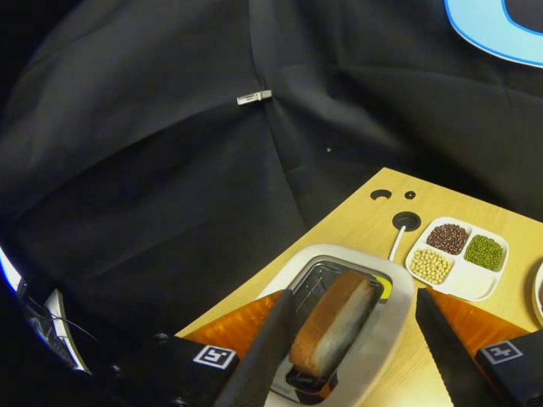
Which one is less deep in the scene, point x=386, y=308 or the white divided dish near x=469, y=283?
point x=386, y=308

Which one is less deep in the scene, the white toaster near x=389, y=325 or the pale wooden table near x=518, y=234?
white toaster

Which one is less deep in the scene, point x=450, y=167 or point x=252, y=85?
point x=450, y=167

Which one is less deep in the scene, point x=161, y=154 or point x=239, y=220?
point x=161, y=154

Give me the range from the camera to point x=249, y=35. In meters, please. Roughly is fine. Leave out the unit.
0.51

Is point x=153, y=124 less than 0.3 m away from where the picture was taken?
No

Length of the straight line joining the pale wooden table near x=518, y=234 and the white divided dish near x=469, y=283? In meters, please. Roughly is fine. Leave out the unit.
0.18

